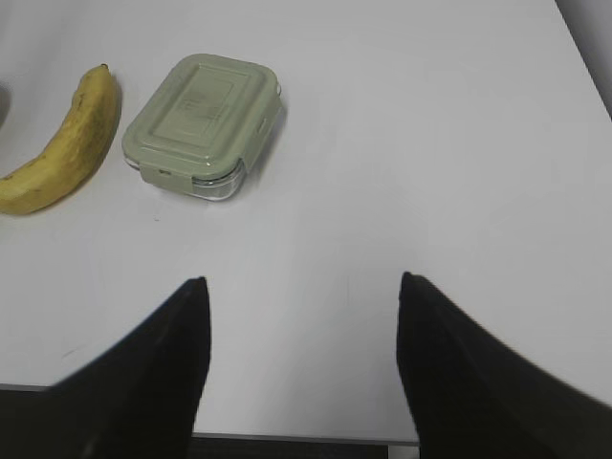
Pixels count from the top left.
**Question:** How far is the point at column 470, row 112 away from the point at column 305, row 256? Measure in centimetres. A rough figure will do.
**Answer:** about 24 cm

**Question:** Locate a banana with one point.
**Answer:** column 66, row 143

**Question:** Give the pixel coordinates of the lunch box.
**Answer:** column 204, row 126

